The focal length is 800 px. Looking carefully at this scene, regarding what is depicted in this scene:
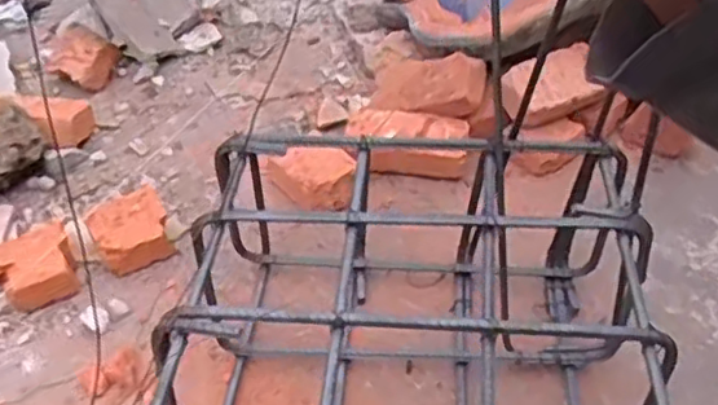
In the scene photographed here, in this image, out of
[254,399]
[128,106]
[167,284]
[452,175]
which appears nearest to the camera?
[254,399]

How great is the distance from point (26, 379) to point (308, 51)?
0.639m

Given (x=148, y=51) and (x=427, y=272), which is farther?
(x=148, y=51)

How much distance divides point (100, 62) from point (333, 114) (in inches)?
13.29

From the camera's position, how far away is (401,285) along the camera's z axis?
35.21 inches

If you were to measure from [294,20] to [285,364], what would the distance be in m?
0.660

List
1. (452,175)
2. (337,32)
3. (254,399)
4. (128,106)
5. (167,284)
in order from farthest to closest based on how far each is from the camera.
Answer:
(337,32)
(128,106)
(452,175)
(167,284)
(254,399)

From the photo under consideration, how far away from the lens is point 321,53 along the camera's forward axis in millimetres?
1223

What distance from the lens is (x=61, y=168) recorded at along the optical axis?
1028 mm

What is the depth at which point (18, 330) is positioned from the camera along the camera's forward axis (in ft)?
2.781

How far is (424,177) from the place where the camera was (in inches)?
40.38

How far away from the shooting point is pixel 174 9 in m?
1.252

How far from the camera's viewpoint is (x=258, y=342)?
0.805 m

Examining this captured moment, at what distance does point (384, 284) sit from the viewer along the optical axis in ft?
2.935

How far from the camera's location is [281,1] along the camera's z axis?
52.94 inches

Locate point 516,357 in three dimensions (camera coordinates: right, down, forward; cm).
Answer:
(16.0, 15.7, 80.2)

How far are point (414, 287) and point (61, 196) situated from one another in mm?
454

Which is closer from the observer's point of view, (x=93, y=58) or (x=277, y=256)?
(x=277, y=256)

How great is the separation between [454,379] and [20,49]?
2.828 feet

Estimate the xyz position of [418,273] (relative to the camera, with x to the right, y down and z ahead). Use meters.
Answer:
(0.068, 0.081, 0.902)

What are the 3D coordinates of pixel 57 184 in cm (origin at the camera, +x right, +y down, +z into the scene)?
(-37.7, -2.2, 101.5)

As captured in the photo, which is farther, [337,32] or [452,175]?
[337,32]

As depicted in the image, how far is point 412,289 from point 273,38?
1.768 ft
